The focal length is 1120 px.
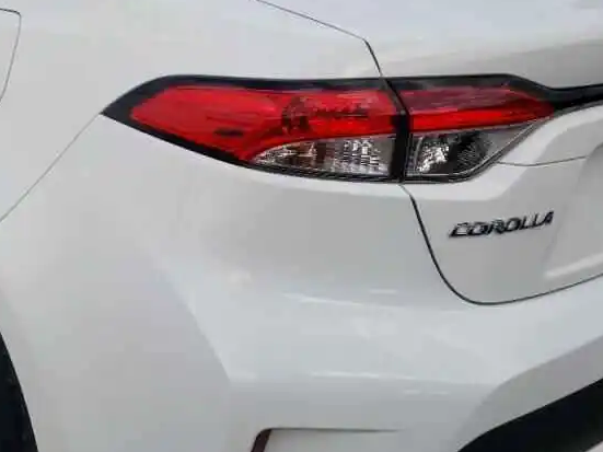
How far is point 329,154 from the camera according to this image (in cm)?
173

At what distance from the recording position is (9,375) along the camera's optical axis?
203 cm

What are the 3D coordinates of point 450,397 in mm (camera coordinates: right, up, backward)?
(224, -261, -1766)

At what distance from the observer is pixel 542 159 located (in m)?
1.84

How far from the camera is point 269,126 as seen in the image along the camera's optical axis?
5.64 ft

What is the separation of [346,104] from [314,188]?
0.14 metres

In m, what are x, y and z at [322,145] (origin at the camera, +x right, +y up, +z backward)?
(0.03, 0.12, -1.73)

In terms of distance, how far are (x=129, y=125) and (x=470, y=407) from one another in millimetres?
690

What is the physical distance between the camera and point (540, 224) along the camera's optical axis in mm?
1861

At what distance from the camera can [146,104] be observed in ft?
5.86

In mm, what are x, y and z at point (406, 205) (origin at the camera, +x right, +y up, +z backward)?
(159, 33, -1751)

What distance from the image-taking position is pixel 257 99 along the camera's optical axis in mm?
1725

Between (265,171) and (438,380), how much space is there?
415mm

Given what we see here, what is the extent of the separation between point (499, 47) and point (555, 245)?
0.35m

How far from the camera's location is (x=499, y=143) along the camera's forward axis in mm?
1803

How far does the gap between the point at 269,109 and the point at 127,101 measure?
0.25 m

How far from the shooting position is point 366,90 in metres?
1.72
